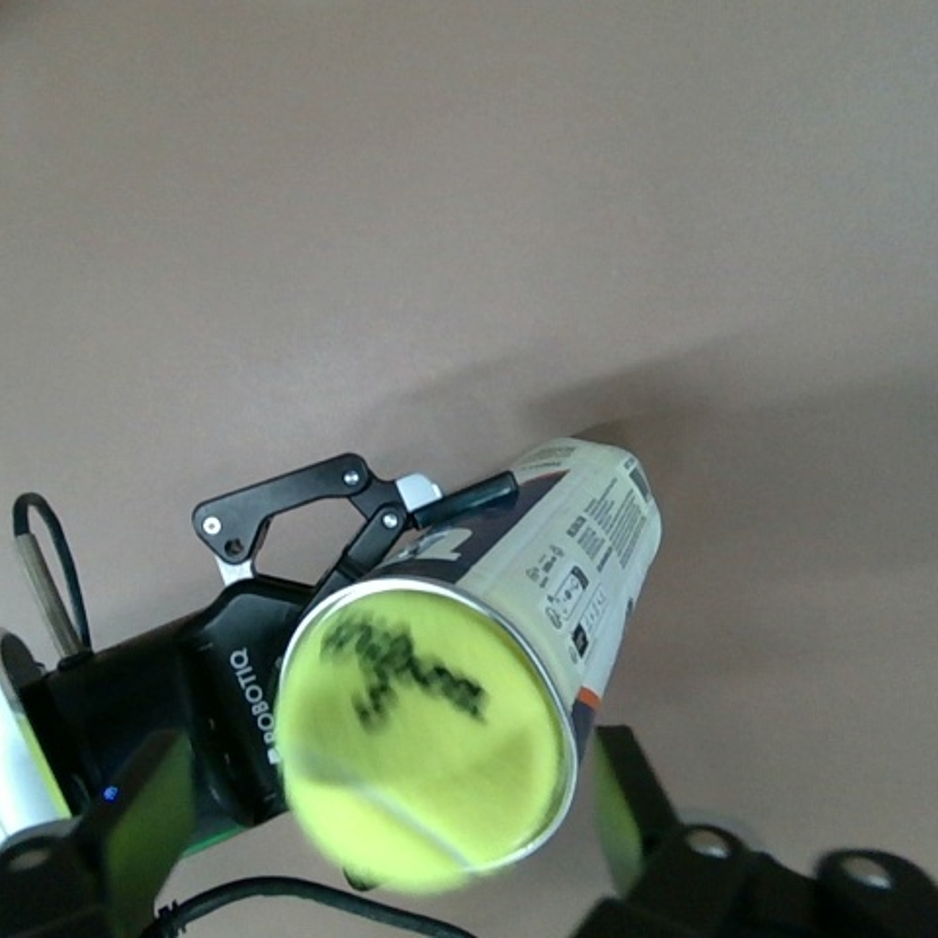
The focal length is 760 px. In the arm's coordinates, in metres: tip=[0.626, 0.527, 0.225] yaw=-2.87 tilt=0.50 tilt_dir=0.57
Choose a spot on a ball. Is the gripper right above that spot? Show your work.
Ball: at (423, 753)
Going straight down, the gripper lands at: (392, 747)
Gap right in the picture ~ 0.015 m
Gap up in the picture ~ 0.011 m
Picture right, in the arm's axes = (cos(yaw), sin(yaw)) = (cos(-2.87), sin(-2.87)) = (-0.963, -0.268)
Picture up, in the arm's axes = (-sin(yaw), cos(yaw)) = (0.268, -0.963)
Move = gap right * picture right + gap up * picture up = 0.015 * (-0.963, -0.268) + 0.011 * (0.268, -0.963) = (-0.011, -0.015) m
Target = tip + move = (0.626, 0.527) + (-0.011, -0.015) = (0.615, 0.512) m
Length of the move = sqrt((-0.011)**2 + (-0.015)**2) = 0.019 m
Lined up (within 0.02 m)? 0.019 < 0.02, so yes
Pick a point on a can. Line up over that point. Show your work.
Can: at (548, 561)
Going straight down, the gripper lands at: (392, 747)
Gap right in the picture ~ 0.024 m
Gap up in the picture ~ 0.036 m
Picture right, in the arm's axes = (cos(yaw), sin(yaw)) = (cos(-2.87), sin(-2.87)) = (-0.963, -0.268)
Picture up, in the arm's axes = (-sin(yaw), cos(yaw)) = (0.268, -0.963)
Move = gap right * picture right + gap up * picture up = 0.024 * (-0.963, -0.268) + 0.036 * (0.268, -0.963) = (-0.013, -0.041) m
Target = tip + move = (0.626, 0.527) + (-0.013, -0.041) = (0.613, 0.486) m
Length of the move = sqrt((-0.013)**2 + (-0.041)**2) = 0.043 m
Lined up before the move (within 0.02 m)? 0.043 >= 0.02, so no
